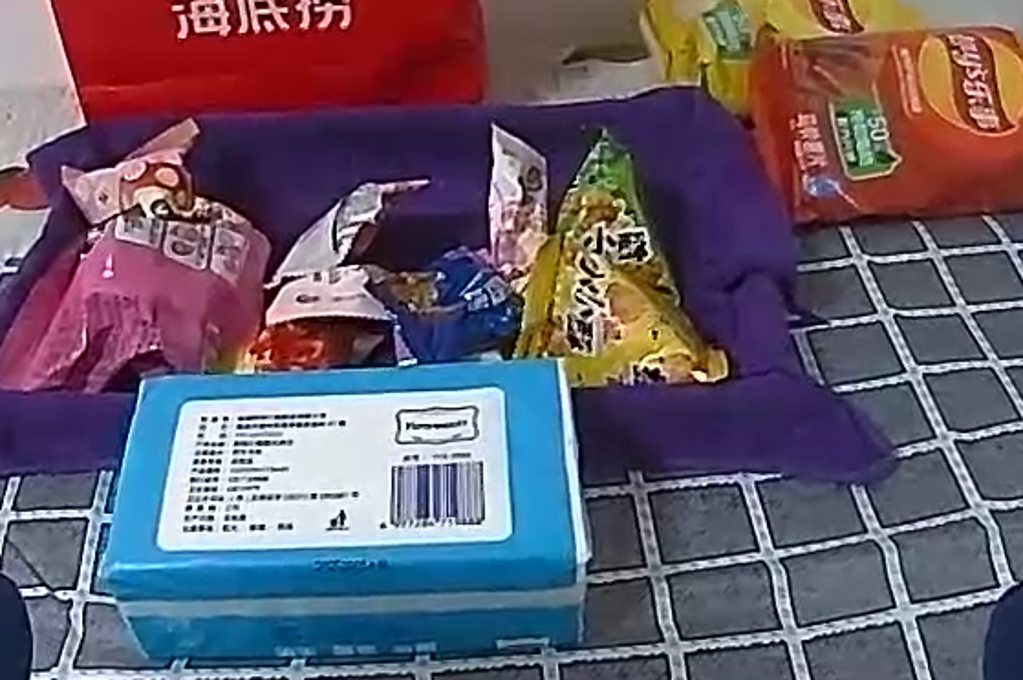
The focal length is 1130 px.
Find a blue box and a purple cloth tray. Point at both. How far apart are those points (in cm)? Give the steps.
Blue box: pixel (399, 509), depth ≈ 35.1 cm
Purple cloth tray: pixel (279, 170), depth ≈ 57.8 cm
Difference across the image ≈ 15.1 cm
Depth difference = 57.8 - 35.1 = 22.7 cm
Total distance = √(difference across the image² + depth difference²) = √(15.1² + 22.7²) = 27.3 cm
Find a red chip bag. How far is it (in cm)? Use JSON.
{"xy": [948, 121], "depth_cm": 54.3}
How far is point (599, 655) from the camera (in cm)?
36.6
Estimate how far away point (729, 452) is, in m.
0.428
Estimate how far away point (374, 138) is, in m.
0.579
